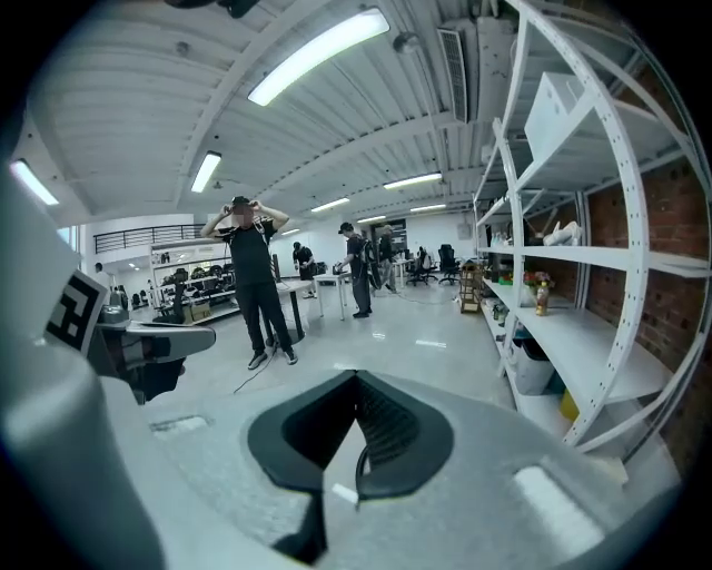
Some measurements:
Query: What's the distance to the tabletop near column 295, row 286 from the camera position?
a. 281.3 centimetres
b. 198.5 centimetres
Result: b
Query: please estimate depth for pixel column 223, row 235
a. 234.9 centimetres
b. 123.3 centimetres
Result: b
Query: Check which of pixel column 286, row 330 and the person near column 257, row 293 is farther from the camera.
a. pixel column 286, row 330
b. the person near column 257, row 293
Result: a
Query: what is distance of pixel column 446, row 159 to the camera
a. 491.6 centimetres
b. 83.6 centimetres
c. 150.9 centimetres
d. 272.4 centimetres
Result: d
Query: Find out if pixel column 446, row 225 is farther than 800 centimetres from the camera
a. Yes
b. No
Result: b
